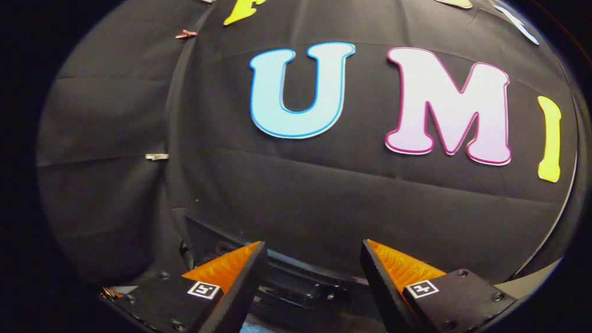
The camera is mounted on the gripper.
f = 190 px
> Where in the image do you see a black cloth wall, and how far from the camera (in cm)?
<347, 199>, 47.8 cm
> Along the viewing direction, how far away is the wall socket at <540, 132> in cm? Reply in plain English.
The camera can't see the wall socket from here.
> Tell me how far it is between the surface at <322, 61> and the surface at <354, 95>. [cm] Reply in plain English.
The segment joining the surface at <322, 61> and the surface at <354, 95> has a length of 15.3 cm.
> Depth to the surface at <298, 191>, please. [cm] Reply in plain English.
The surface at <298, 191> sits 53.9 cm from the camera.
